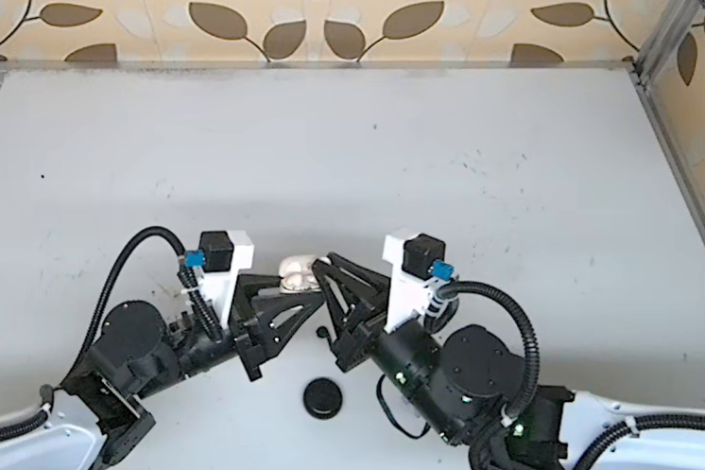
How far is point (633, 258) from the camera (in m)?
0.990
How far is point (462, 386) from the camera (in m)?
0.536
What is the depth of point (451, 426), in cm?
59.6
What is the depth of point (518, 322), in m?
0.505
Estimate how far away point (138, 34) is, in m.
1.211
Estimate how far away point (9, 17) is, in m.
1.195
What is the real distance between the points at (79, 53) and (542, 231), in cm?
83.4
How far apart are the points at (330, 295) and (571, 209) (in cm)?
51.7
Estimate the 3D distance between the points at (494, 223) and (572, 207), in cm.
11.9
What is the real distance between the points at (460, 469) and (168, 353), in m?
0.272
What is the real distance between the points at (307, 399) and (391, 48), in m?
0.631
